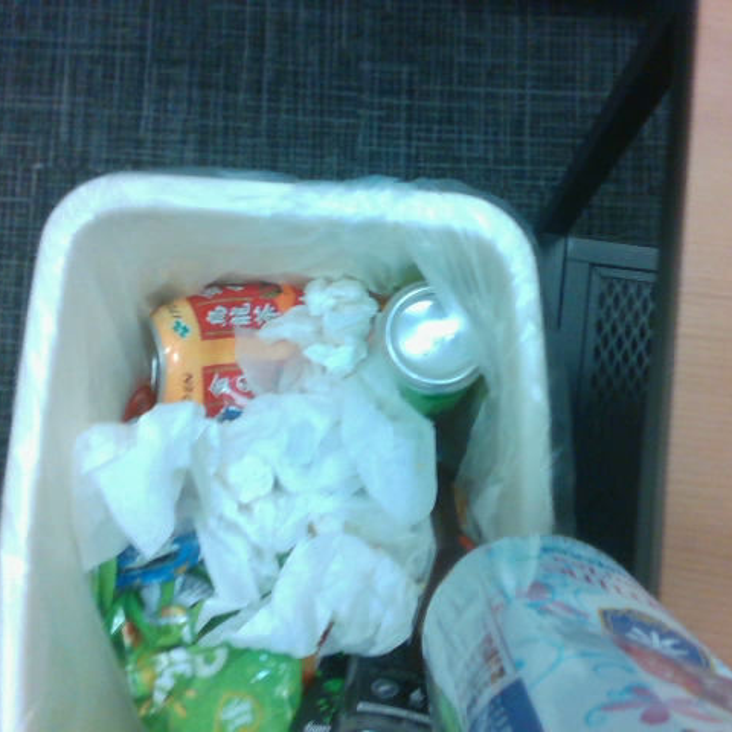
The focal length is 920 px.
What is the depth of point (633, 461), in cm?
66.9
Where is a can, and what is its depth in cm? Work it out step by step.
Pixel: (423, 339)
Edges: (400, 290), (454, 402)
Size in pixels = sqrt((454 - 400)^2 + (402 - 290)^2) = 124 px
Actual size ≈ 6.5 cm
Distance = focal length * actual size / size in pixels = 920 * 6.5 / 124 = 48.2 cm
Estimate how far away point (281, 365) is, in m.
0.51
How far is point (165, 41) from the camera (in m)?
0.83
